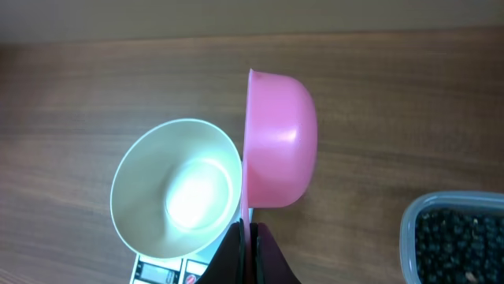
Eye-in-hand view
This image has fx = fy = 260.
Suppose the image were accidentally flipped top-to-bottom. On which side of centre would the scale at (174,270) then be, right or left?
left
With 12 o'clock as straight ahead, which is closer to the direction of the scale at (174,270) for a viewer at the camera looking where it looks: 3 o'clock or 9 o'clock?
9 o'clock
